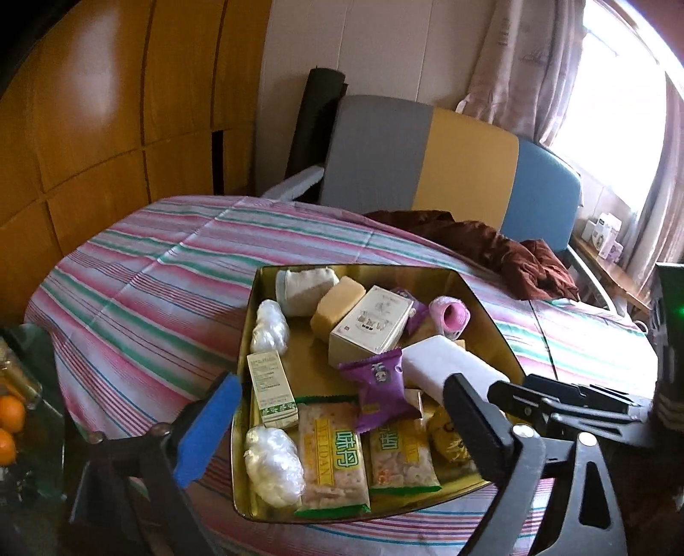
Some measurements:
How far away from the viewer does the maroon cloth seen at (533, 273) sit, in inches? 17.2 in
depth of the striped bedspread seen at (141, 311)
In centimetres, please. 29.1 cm
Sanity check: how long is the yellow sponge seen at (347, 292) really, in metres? 0.075 m
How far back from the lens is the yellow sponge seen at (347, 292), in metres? 0.286 m
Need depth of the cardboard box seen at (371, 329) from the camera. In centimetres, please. 25.2 cm
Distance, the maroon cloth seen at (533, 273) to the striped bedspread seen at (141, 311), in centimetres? 70.1 cm
